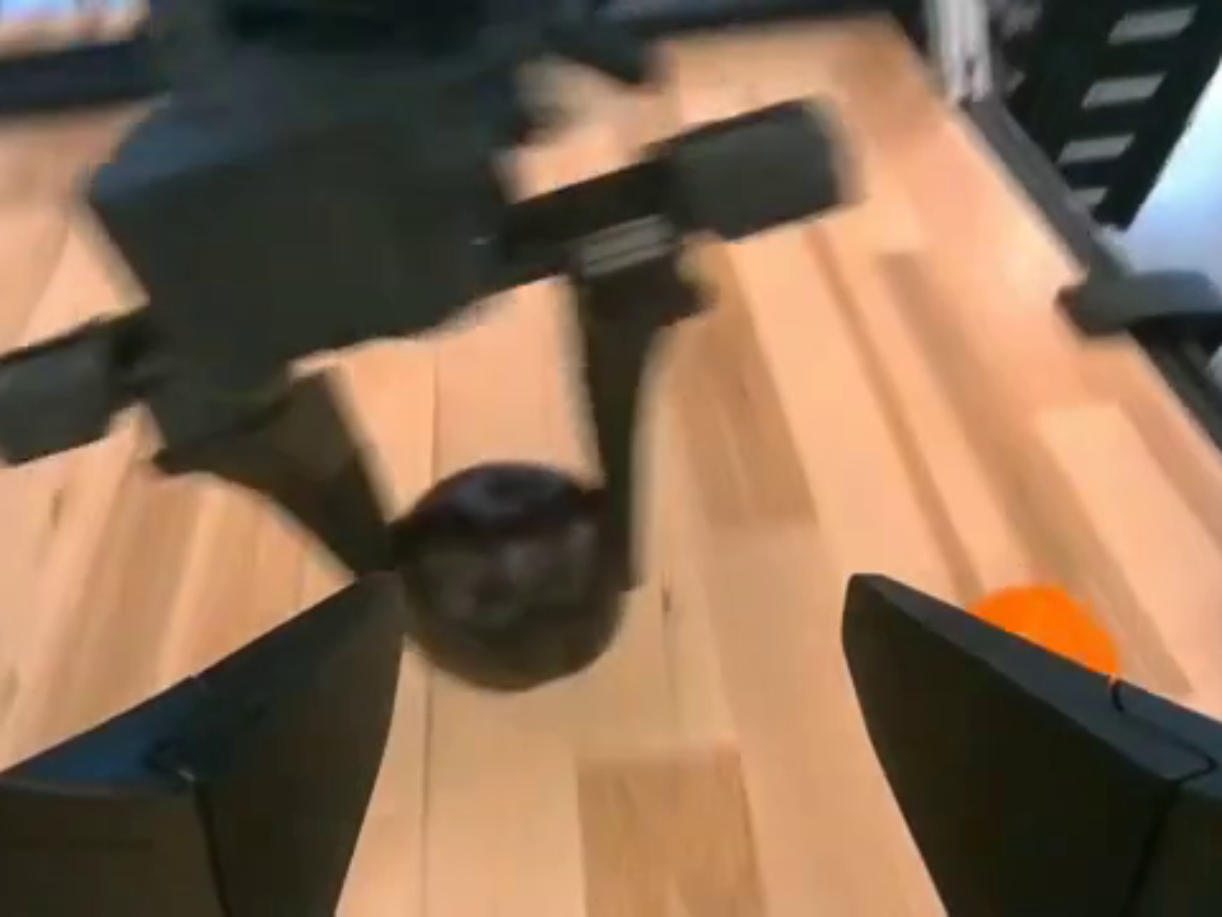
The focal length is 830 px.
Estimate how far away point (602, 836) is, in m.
0.225
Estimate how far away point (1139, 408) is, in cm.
30.1
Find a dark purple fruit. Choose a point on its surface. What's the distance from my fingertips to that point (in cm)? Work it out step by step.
Where the fingertips would meet: pixel (639, 611), depth ≈ 11.0 cm
Dark purple fruit: pixel (510, 574), depth ≈ 18.7 cm
Forward = object depth − fingertip depth = 18.7 − 11.0 = 7.7 cm
Right of the fingertips ≈ -2.2 cm
Down from the fingertips ≈ 0.5 cm
Straight-line distance = √(forward² + right² + down²) = √(7.7² + (-2.2)² + 0.5²) = 8.0 cm
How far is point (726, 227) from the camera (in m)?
0.157
